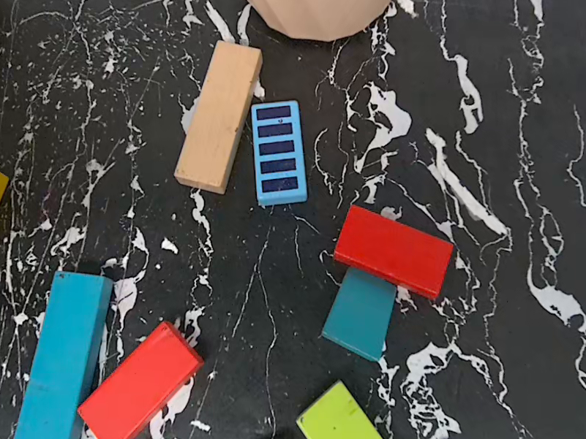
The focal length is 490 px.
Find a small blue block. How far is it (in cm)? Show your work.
Pixel: (77, 310)
Endpoints: (33, 361), (94, 377)
Size in pixels = sqrt((94 - 33)^2 + (377 - 361)^2) = 63 px
Actual size: about 3.3 cm
Depth = focal length * actual size / size in pixels = 490 * 3.3 / 63 = 25.7 cm
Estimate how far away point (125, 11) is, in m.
0.345
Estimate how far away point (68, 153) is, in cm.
31.4
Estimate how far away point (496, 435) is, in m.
0.257
